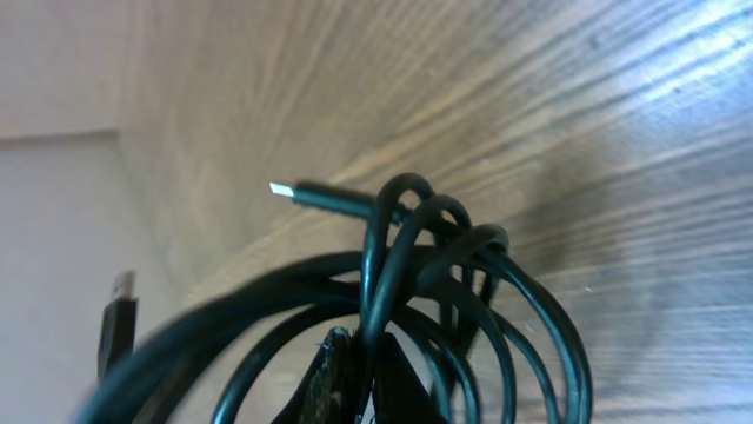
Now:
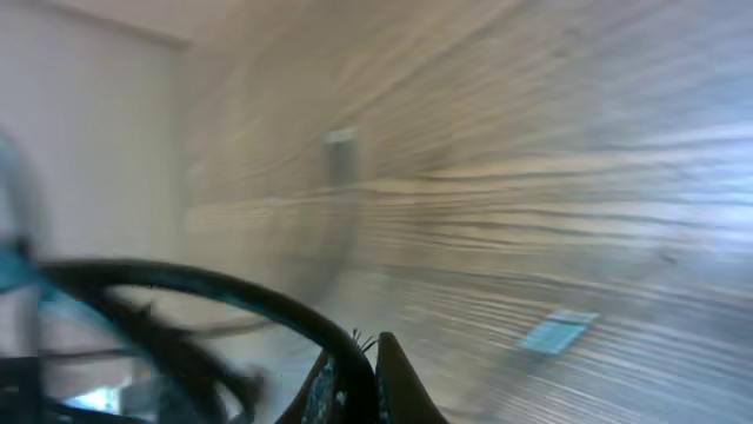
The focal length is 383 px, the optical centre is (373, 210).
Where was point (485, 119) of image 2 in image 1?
[442, 22]
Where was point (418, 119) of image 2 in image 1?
[365, 70]
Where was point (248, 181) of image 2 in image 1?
[227, 239]
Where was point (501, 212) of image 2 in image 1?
[514, 121]
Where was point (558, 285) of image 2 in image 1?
[634, 173]
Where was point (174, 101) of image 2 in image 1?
[130, 196]
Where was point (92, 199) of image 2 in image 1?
[83, 328]
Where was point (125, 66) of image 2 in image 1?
[65, 182]
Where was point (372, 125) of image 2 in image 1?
[319, 107]
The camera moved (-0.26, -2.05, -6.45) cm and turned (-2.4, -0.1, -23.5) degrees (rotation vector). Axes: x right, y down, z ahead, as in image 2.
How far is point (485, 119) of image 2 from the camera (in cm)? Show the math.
Same point in image 1: (442, 22)
Lens distortion: small
Corrected for the turn = (442, 22) rotated by (2.4, 0.1, 23.5) degrees = (518, 47)
Parallax in y = 47 − 119 = -72 px
Pixels from centre = 47 − 210 = -163 px
Depth = (focal length × move down − pixels from centre × move ahead) / parallax = (383 × (-2.05) − (-163) × (-6.45)) / (-72) = (-785.15 − 1051.35) / (-72) = -1836.5 / (-72) = 25.5 cm
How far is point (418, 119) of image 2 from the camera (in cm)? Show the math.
Same point in image 1: (365, 70)
Lens distortion: small
Corrected for the turn = (365, 70) rotated by (2.4, 0.1, 23.5) degrees = (426, 61)
Parallax in y = 61 − 119 = -58 px
Pixels from centre = 61 − 210 = -149 px
Depth = (focal length × move down − pixels from centre × move ahead) / parallax = (383 × (-2.05) − (-149) × (-6.45)) / (-58) = (-785.15 − 961.05) / (-58) = -1746.2 / (-58) = 30.1 cm
